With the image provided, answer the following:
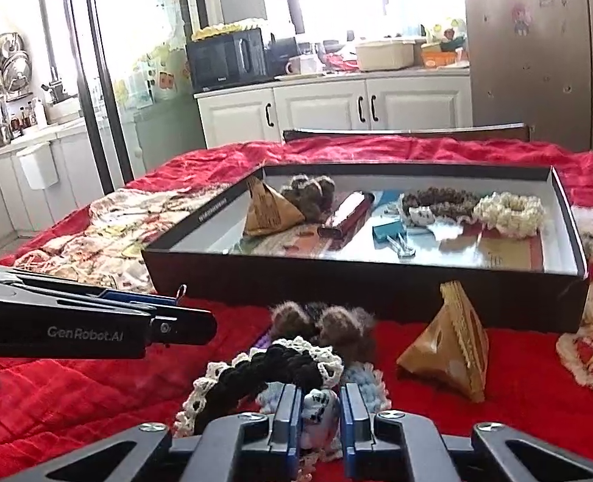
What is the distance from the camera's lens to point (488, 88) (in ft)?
4.240

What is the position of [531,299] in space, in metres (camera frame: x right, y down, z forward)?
(0.135, 0.032, 0.235)

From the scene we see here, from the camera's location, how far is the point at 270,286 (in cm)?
31.1

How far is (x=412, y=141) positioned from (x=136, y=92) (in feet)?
5.793

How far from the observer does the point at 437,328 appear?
0.220 m

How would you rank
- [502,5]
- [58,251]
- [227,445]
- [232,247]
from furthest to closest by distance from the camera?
[502,5] → [58,251] → [232,247] → [227,445]

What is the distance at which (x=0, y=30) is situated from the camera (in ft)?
10.054

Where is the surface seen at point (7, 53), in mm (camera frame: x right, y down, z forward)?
(-2492, -1671, 3089)

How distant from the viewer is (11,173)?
303.7 centimetres

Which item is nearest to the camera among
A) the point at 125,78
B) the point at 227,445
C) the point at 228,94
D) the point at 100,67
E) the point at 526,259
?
the point at 227,445

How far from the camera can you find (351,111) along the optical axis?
1.910 m

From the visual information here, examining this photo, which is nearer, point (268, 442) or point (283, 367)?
point (268, 442)

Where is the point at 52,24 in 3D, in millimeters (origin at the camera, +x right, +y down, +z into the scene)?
(-2047, -1855, 3092)

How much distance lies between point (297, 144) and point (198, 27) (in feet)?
6.549

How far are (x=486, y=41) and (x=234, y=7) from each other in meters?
1.607

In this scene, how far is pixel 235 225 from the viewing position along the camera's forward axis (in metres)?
0.468

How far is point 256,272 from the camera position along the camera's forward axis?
0.310m

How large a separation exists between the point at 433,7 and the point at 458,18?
0.280m

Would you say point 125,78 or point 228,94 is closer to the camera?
point 125,78

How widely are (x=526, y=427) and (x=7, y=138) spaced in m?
4.102

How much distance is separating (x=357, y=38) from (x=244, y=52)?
56.9 centimetres

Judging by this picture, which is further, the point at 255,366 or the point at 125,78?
the point at 125,78

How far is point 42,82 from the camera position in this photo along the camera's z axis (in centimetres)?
335.5
